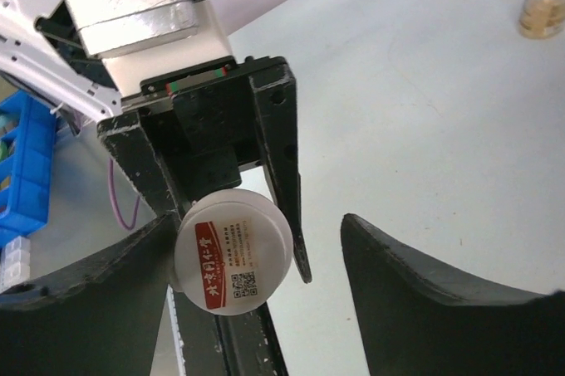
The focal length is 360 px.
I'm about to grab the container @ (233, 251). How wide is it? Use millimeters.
approx. 45 millimeters
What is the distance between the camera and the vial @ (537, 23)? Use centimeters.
approx. 44.8 centimeters
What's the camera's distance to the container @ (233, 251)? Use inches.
approx. 5.4 inches
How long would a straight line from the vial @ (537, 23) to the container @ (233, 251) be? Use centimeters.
approx. 52.7 centimeters
